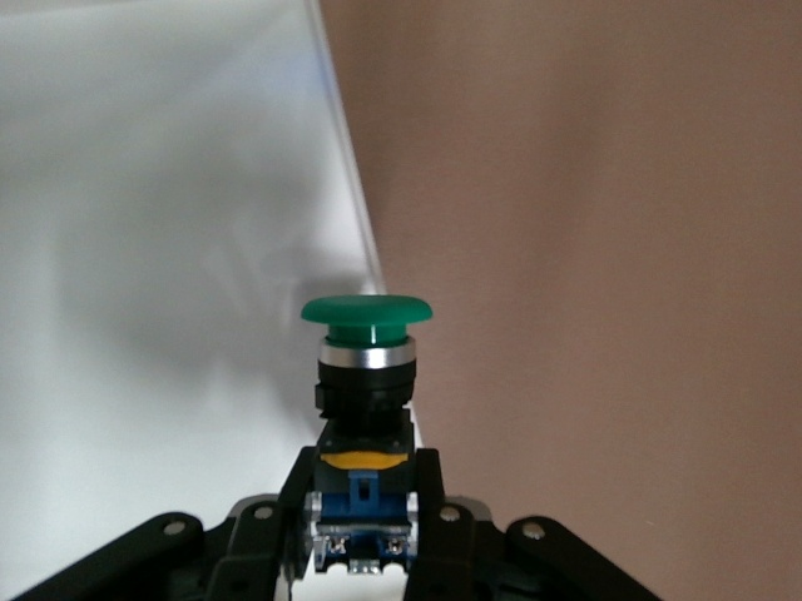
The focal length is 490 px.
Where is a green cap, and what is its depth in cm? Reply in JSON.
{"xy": [367, 314], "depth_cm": 13.4}
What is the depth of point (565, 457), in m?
0.31
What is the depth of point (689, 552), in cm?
34.0
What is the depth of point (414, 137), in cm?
26.1
